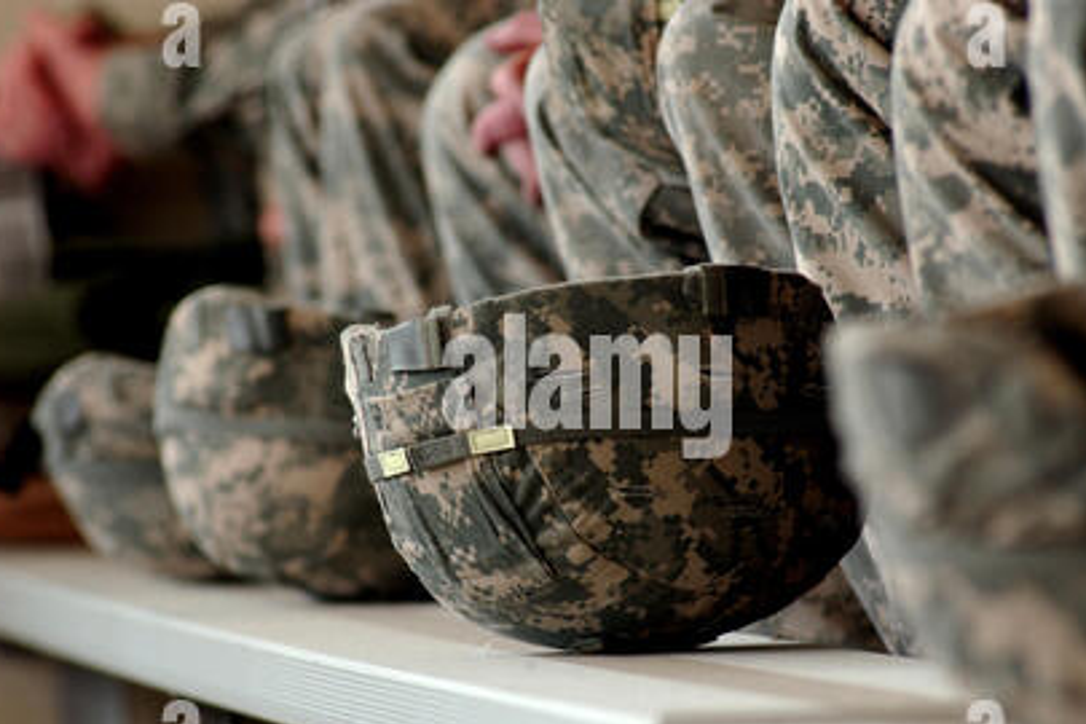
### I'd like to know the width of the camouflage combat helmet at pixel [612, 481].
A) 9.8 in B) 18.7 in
A

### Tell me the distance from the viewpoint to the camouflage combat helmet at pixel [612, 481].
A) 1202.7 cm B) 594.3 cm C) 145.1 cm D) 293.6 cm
C

